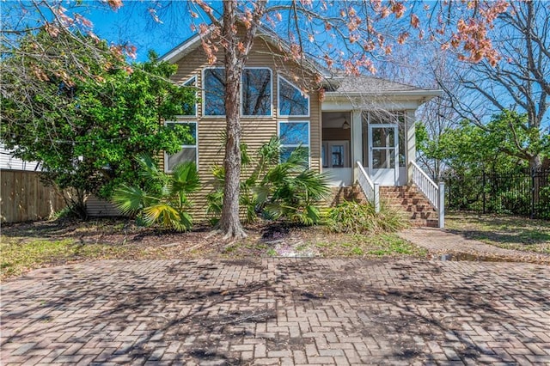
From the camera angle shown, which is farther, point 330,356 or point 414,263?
point 414,263

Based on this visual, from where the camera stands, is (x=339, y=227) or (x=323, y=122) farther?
(x=323, y=122)

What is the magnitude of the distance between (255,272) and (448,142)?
14.2 metres

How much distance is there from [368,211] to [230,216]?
3.81 meters

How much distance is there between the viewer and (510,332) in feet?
10.7

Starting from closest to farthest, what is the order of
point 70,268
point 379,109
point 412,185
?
point 70,268 < point 379,109 < point 412,185

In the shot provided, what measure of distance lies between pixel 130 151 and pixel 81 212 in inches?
155

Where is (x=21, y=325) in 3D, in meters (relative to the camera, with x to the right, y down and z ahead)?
(-2.74, 1.53, 3.49)

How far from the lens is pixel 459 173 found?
52.4ft

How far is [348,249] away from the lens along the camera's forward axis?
22.7ft

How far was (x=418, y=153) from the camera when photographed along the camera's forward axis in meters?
20.2

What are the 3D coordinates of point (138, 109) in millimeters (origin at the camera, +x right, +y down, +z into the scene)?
(-3602, -1943, 8562)

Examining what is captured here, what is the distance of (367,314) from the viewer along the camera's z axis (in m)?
3.71

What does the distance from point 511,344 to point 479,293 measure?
147 centimetres

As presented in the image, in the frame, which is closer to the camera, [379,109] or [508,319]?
[508,319]

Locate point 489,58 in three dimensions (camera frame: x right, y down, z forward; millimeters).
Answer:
(2956, -1712, 4465)

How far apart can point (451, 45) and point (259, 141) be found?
703 centimetres

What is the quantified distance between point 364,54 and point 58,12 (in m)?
5.28

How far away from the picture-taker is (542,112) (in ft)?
57.9

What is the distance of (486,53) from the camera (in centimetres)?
436

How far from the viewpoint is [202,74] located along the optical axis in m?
10.9

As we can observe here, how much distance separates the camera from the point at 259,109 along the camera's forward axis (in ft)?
36.3

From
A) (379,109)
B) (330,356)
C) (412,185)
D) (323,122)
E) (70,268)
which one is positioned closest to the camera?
(330,356)
